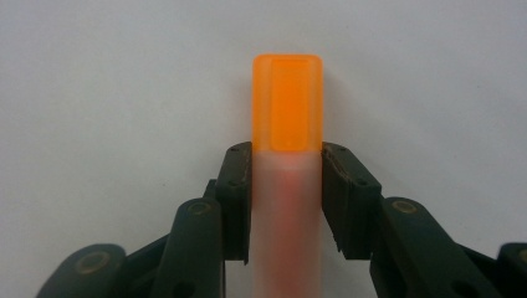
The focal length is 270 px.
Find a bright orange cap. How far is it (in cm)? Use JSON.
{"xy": [286, 103], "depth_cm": 8.5}
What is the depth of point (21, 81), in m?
0.118
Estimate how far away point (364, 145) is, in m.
0.118
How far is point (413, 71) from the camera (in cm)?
12.0
